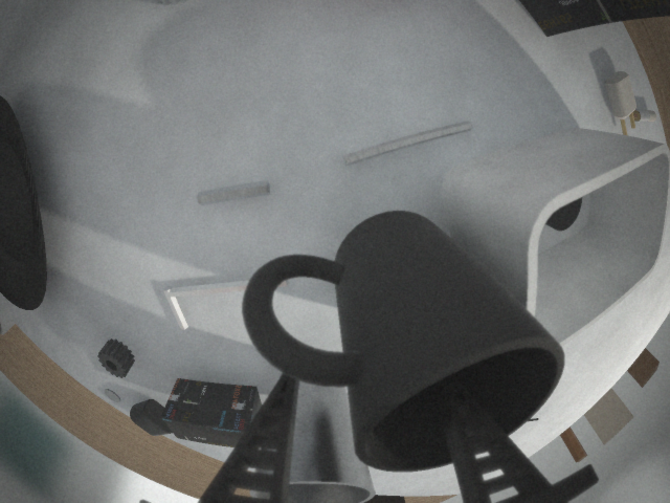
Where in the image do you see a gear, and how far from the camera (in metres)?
[117,356], 0.155 metres

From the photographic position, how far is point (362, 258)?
0.110 m

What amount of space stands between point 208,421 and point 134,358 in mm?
88

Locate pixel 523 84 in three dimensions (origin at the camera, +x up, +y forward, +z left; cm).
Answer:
(9.5, 11.0, -10.8)

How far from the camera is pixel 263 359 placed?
17.6 cm

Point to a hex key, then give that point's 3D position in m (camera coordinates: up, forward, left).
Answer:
(201, 289), at (-0.022, 0.144, 0.076)

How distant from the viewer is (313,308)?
0.160m

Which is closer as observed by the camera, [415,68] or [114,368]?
[415,68]

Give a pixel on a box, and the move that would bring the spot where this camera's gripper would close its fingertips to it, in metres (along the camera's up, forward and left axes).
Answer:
(210, 411), offset (-0.074, 0.076, 0.098)

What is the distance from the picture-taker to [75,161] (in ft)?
0.362

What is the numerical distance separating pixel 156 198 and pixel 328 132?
0.321 ft

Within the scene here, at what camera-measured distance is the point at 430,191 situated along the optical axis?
13.5 cm

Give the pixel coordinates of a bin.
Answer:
[582, 256]

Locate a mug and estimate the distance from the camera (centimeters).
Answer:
(409, 337), 6.2 centimeters

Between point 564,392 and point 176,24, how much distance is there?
0.538 metres

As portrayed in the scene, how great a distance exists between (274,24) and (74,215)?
16.8cm

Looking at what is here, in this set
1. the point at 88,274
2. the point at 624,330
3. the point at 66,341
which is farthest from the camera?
the point at 624,330

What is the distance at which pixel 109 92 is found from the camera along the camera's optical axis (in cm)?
9.8

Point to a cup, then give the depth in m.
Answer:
(324, 451), 0.109 m

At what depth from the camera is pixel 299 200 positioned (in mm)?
133

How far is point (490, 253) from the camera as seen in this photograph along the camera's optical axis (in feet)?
0.332

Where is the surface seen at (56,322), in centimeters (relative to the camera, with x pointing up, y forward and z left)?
(-6.7, 15.8, 26.4)
